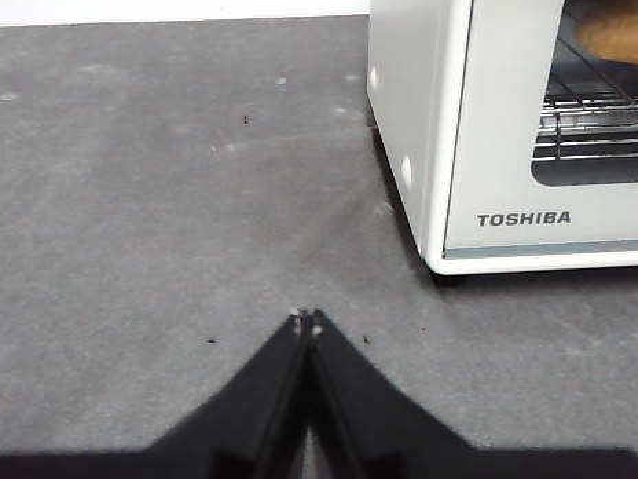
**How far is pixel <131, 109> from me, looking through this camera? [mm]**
500 millimeters

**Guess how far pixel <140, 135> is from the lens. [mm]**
462 millimeters

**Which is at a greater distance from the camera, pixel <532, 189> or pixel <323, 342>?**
Pixel <532, 189>

